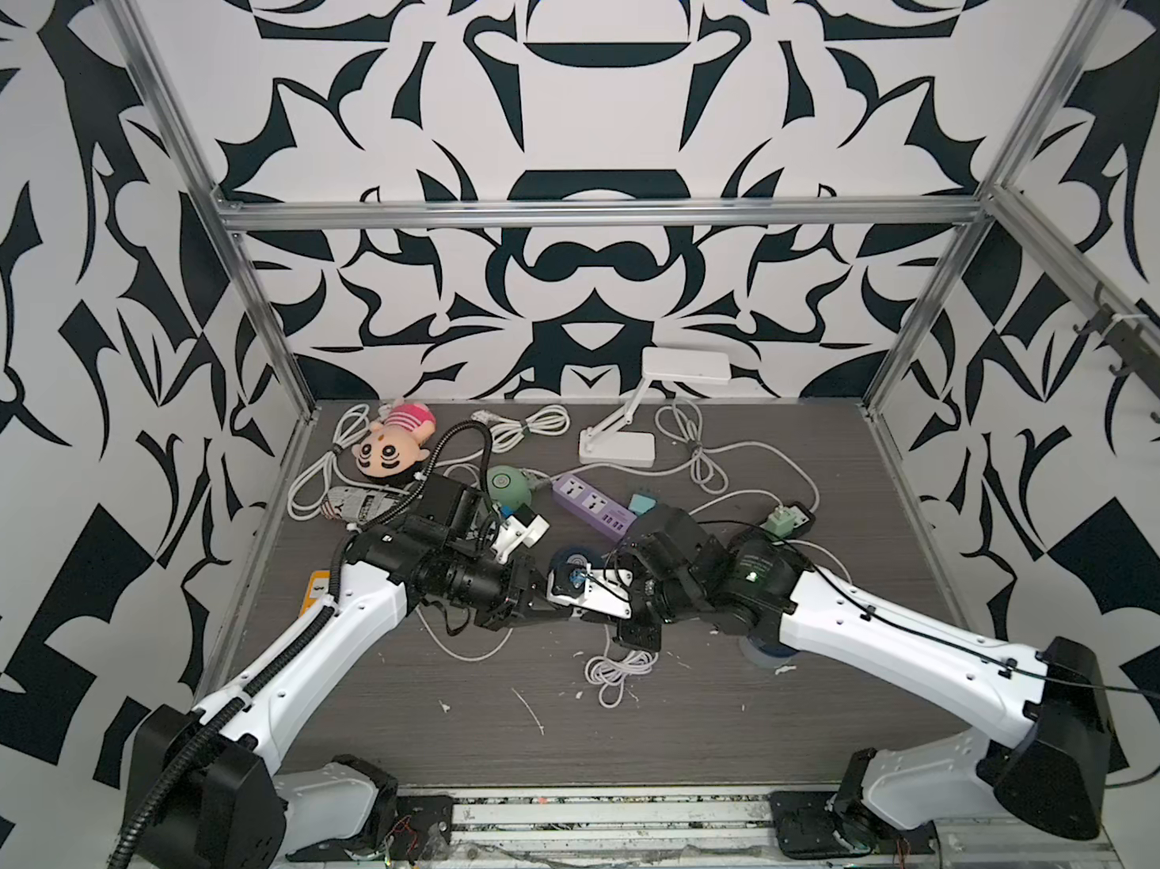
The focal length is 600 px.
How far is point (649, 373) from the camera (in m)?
0.952
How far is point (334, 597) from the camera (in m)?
0.502
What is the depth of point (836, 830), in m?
0.738
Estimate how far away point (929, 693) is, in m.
0.462
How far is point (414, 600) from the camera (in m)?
0.561
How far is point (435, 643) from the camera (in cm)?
90.5
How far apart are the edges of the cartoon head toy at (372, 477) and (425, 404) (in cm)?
17.4
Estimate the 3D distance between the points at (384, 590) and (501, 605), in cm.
14.8
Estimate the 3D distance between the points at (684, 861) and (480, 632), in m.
0.404
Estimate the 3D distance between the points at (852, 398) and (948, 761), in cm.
86.8
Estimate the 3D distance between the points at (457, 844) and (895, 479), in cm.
97.3
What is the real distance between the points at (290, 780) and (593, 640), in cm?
46.5
